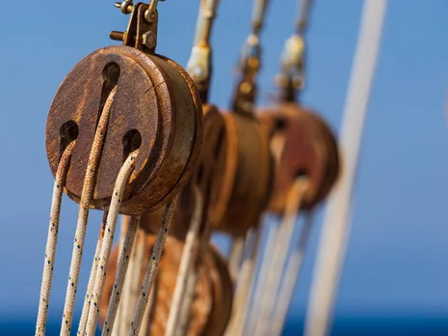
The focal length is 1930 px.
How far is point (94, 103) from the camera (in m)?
1.447
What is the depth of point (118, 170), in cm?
142.1
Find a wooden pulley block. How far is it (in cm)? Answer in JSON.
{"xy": [129, 126], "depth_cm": 142.3}
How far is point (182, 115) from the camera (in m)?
1.427
